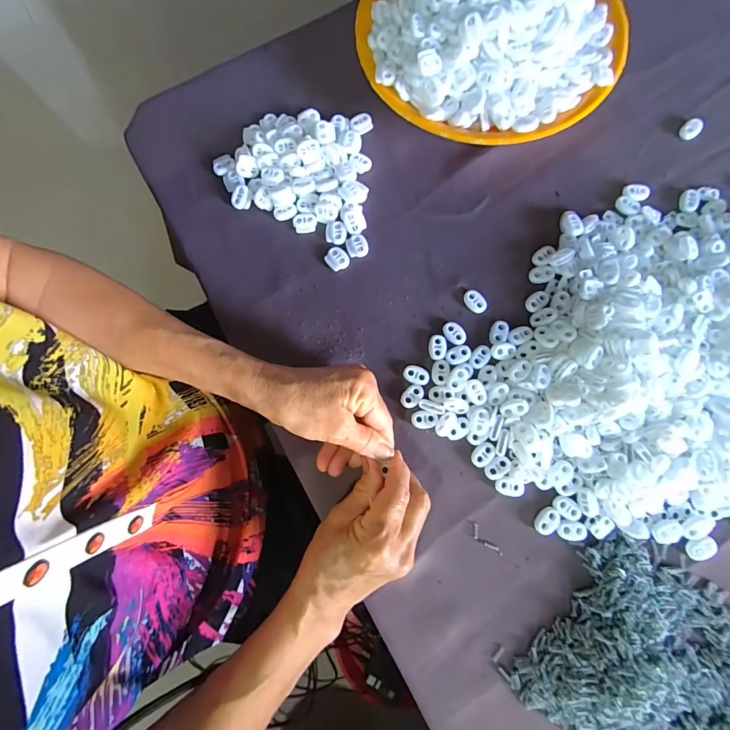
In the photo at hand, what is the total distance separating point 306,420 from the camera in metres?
0.253

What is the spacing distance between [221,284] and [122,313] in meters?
0.100

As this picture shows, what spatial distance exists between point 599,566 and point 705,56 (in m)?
0.508

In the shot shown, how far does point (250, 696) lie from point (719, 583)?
35.9 centimetres

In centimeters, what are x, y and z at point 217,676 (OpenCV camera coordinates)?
(-10.3, 21.8, 25.9)

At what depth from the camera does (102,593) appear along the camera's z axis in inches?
8.29

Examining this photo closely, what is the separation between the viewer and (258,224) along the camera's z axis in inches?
14.08

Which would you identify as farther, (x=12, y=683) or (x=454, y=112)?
(x=454, y=112)

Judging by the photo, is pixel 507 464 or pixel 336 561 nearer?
pixel 336 561

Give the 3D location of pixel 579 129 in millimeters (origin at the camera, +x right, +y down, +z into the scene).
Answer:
(212, -232, 366)

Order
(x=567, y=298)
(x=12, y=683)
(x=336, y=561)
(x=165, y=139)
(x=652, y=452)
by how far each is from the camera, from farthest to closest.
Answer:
(x=165, y=139), (x=567, y=298), (x=652, y=452), (x=336, y=561), (x=12, y=683)

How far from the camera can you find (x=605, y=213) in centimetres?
34.8

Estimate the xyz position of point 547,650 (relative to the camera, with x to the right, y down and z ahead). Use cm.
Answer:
(13.9, 21.8, 28.3)

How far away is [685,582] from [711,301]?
0.225 m

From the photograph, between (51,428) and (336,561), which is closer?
(51,428)

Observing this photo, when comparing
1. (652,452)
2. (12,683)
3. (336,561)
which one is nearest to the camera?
(12,683)

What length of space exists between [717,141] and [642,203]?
11.4 centimetres

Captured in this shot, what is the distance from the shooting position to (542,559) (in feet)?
0.980

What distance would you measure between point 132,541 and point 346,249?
0.277 m

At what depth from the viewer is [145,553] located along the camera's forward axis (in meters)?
0.237

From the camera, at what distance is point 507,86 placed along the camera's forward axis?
319 mm

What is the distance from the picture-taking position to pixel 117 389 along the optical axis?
26.9 centimetres

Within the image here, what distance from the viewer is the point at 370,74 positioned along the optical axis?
1.118 feet
